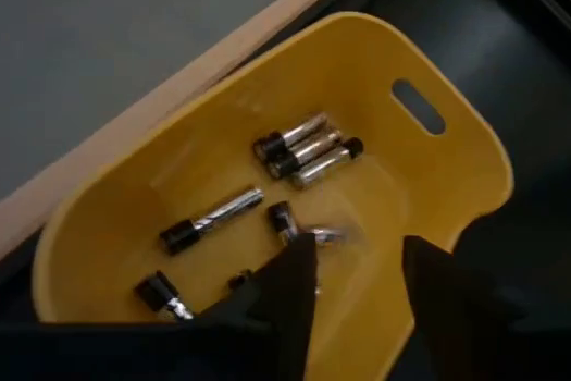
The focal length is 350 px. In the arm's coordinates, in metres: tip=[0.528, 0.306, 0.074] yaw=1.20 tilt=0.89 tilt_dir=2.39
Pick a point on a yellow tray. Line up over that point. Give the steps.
Yellow tray: at (454, 131)
Going straight down, the gripper lands at: (295, 283)
Error right in the image ≈ 0.054 m
Error up in the image ≈ 0.062 m
Image right, in the arm's axes = (cos(yaw), sin(yaw)) = (cos(1.20), sin(1.20)) = (0.362, 0.932)
Image up, in the arm's axes = (-sin(yaw), cos(yaw)) = (-0.932, 0.362)
Move = error right × image right + error up × image up = 0.054 × (0.362, 0.932) + 0.062 × (-0.932, 0.362) = (-0.038, 0.073) m
New position = tip + move = (0.528, 0.306) + (-0.038, 0.073) = (0.490, 0.379) m
Length of the move = √((-0.038)² + 0.073²) = 0.082 m
Lined up before moving (within 0.02 m)? 0.082 ≥ 0.02, so no
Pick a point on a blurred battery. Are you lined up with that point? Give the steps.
Blurred battery: at (325, 237)
Going straight down, the gripper lands at: (295, 283)
Error right in the image ≈ 0.012 m
Error up in the image ≈ 0.021 m
Image right, in the arm's axes = (cos(yaw), sin(yaw)) = (cos(1.20), sin(1.20)) = (0.362, 0.932)
Image up, in the arm's axes = (-sin(yaw), cos(yaw)) = (-0.932, 0.362)
Move = error right × image right + error up × image up = 0.012 × (0.362, 0.932) + 0.021 × (-0.932, 0.362) = (-0.015, 0.019) m
New position = tip + move = (0.528, 0.306) + (-0.015, 0.019) = (0.513, 0.325) m
Length of the move = √((-0.015)² + 0.019²) = 0.024 m
Lined up (within 0.02 m)? 0.024 ≥ 0.02, so no
